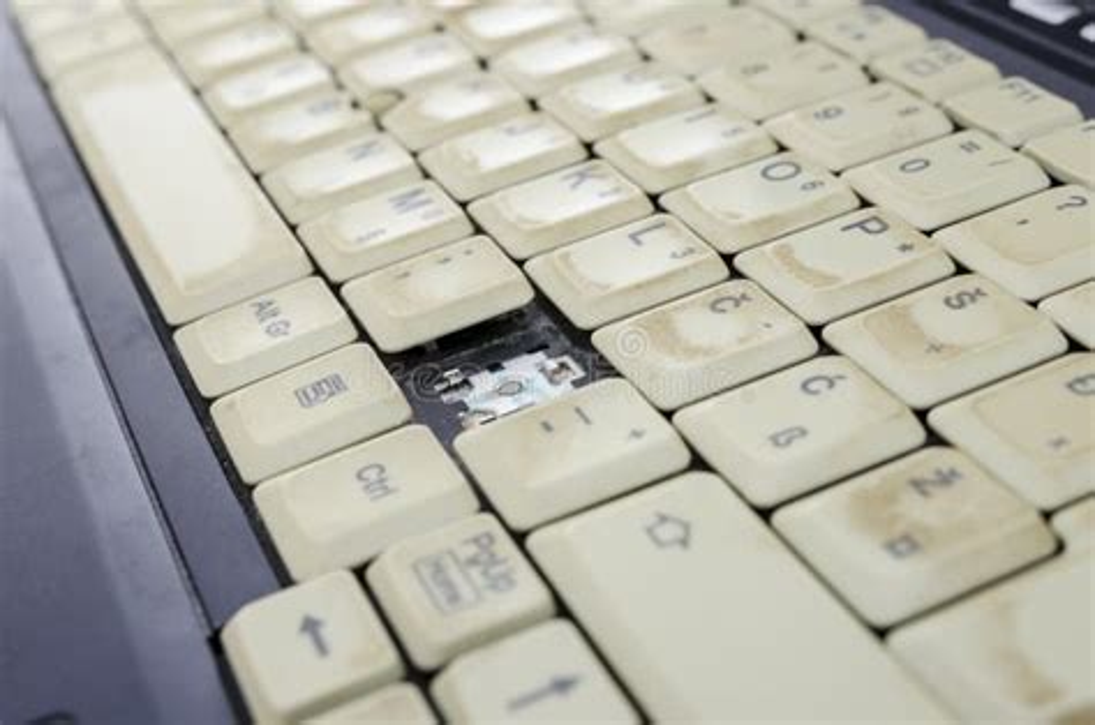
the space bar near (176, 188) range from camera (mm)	340
